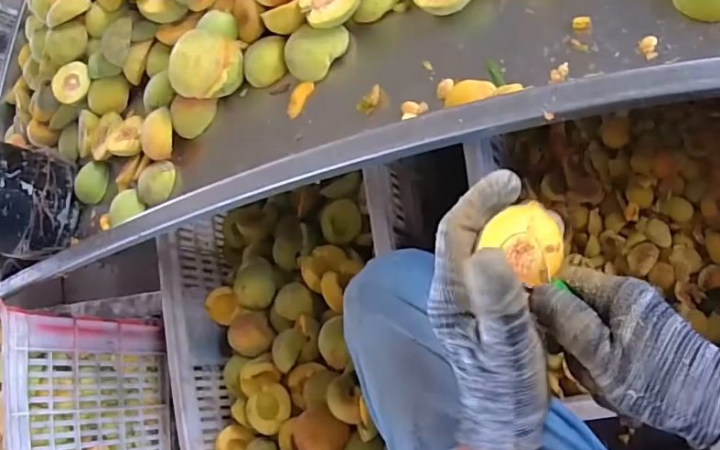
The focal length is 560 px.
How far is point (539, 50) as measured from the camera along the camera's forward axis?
402 millimetres

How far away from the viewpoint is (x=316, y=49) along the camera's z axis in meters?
0.48

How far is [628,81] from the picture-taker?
1.024 feet

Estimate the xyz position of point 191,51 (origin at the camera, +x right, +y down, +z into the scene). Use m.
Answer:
(-0.167, -0.172, 0.516)

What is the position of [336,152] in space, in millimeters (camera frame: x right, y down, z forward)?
(-18, -52, 403)

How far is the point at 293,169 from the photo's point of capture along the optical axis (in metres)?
0.42

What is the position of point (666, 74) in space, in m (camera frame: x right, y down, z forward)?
(0.179, -0.099, 0.298)

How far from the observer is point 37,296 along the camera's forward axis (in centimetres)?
137.6

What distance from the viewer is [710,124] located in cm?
50.7

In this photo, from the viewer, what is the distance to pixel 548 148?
1.932 feet

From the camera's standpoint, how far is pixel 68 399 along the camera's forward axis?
68.4 centimetres

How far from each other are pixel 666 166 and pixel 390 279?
31.0cm

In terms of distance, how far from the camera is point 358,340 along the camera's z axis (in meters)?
0.45
